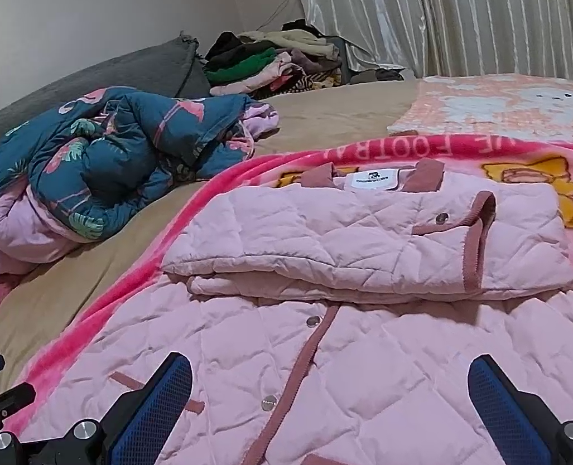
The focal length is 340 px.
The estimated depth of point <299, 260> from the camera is 342 mm.
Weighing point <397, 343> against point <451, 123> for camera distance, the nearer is point <397, 343>.
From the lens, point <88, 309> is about 511 mm away.
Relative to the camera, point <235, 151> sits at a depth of 974 mm.
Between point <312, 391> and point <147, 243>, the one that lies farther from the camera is point <147, 243>.
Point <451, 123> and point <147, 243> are 796 mm apart.
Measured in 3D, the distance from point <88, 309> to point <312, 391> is 449 mm.
